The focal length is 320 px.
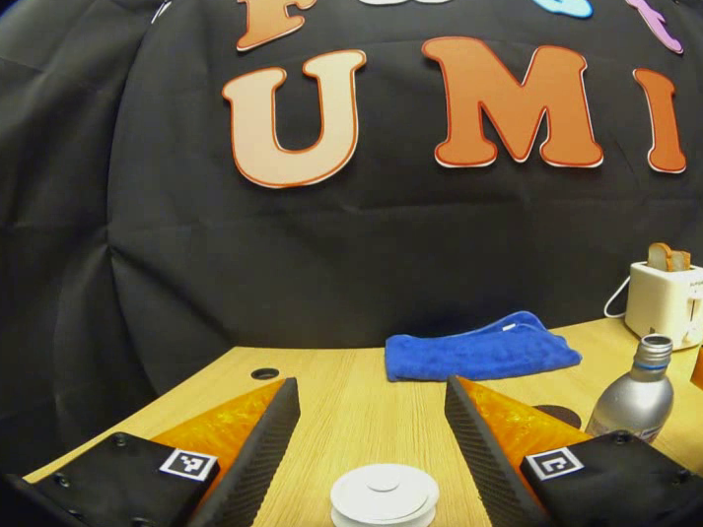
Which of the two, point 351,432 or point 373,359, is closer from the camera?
point 351,432

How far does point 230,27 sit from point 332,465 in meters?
0.987

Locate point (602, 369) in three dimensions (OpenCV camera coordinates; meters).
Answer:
(0.410, 0.207, 0.369)

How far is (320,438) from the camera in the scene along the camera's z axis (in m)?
0.354

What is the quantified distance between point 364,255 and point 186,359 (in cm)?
53.8

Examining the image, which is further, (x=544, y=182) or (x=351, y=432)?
(x=544, y=182)

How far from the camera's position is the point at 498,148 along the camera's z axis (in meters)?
0.523

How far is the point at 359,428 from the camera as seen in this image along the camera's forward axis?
375mm

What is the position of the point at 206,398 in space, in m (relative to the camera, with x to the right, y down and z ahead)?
(-0.252, 0.266, 0.459)

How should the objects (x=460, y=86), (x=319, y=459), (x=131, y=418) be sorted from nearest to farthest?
1. (x=319, y=459)
2. (x=131, y=418)
3. (x=460, y=86)

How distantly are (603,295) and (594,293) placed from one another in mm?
35

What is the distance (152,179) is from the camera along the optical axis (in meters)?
0.613

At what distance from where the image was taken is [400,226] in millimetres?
608

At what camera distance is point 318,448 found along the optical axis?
1.083 feet

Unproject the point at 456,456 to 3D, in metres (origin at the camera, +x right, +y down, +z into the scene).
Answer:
(0.114, 0.251, 0.281)

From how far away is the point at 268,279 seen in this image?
66.3 centimetres

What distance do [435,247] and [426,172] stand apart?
0.169m

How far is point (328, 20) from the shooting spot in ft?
1.653

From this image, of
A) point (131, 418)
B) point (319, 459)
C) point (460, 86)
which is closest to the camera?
point (319, 459)

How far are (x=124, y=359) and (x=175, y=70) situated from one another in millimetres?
815

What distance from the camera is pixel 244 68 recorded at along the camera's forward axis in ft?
1.810

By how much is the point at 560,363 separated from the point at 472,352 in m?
0.164

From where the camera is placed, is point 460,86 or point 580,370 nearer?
point 580,370
